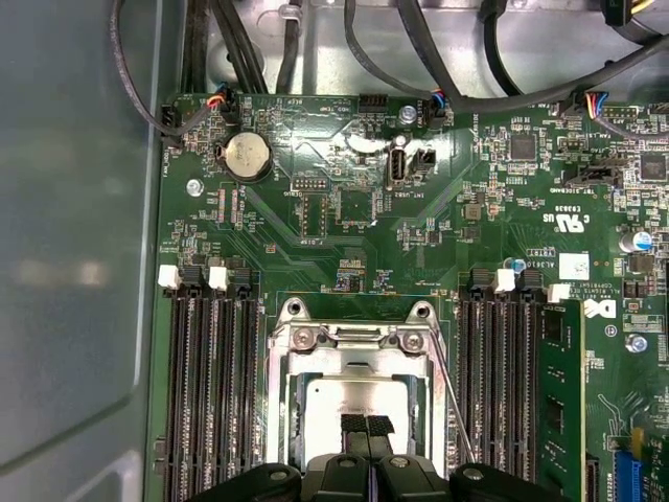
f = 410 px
Prompt: From this vantage point, how far off is the cpu cover seen at (x=356, y=362)? Round it. Reply in plain English.
Response: It's roughly 17 cm from the lens.

Prompt: How far away does the green motherboard seen at (x=345, y=229) sit from the point where this was shot? Round it. Reply in plain English.
Response: 18 cm.

Prompt: Estimate the camera's range to the spot at pixel (x=512, y=292). Round it. Reply in plain English.
Response: Looks like 17 cm.

Prompt: Find the depth of the spot at pixel (x=362, y=177). Round it. Reply in plain English.
Response: Roughly 18 cm from the viewpoint.

